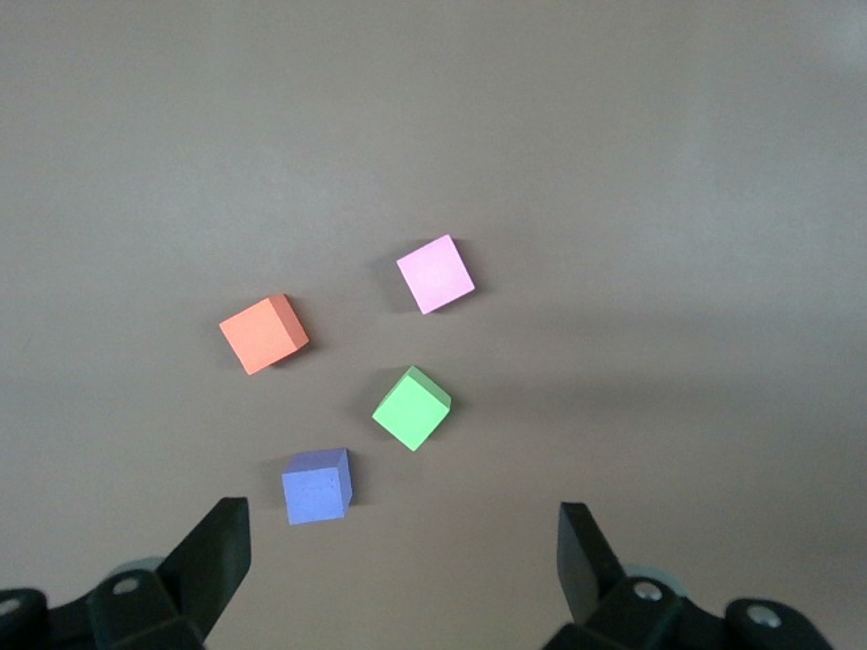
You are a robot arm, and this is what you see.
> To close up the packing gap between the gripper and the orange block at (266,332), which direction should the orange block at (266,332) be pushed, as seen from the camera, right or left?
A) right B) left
A
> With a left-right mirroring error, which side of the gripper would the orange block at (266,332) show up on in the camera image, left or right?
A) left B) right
B
